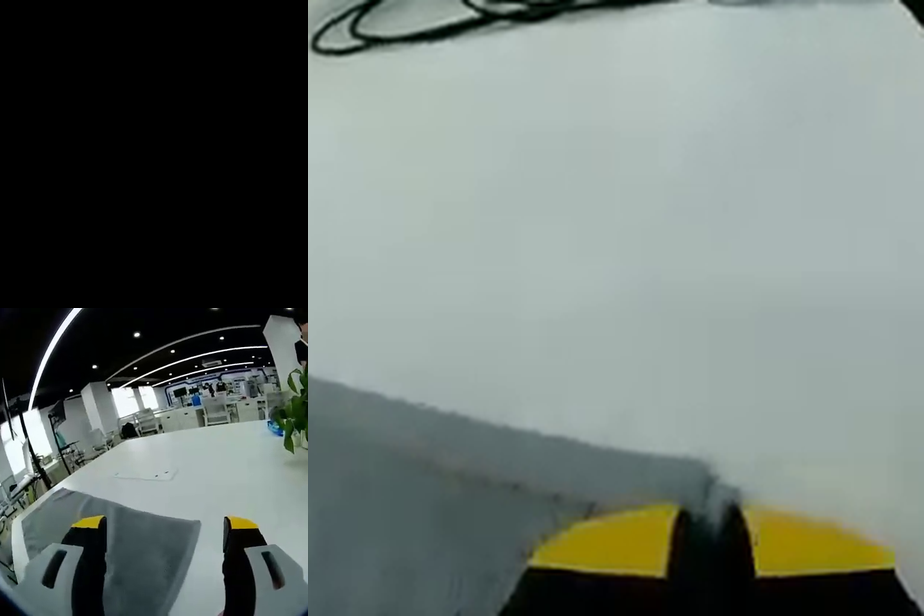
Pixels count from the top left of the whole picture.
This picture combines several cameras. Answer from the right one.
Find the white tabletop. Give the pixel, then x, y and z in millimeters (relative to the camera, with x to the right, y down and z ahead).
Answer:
(698, 220), at (27, -30, 207)

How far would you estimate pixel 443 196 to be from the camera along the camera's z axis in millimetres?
234

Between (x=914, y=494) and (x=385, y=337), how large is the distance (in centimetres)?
15.3

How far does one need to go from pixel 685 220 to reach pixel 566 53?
0.173 metres

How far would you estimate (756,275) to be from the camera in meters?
0.185

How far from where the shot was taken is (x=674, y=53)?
1.029 feet

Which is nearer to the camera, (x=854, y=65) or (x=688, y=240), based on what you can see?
(x=688, y=240)

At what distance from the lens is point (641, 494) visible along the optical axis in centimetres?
13.3

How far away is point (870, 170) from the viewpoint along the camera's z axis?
8.64 inches

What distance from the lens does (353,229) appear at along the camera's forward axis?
0.741 ft

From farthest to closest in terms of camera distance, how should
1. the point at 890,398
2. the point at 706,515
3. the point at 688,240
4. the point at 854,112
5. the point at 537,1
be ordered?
1. the point at 537,1
2. the point at 854,112
3. the point at 688,240
4. the point at 890,398
5. the point at 706,515

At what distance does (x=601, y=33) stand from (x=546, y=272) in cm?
21.5

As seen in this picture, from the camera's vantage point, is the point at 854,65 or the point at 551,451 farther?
the point at 854,65

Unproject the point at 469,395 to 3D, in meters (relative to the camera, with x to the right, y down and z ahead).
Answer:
(-0.040, 0.024, 0.164)

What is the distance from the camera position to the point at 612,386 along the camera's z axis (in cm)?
16.1

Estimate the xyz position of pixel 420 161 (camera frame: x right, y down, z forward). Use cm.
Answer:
(-8.7, -6.0, 25.7)

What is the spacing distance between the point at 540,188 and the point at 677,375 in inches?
4.07

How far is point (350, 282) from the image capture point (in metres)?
0.204
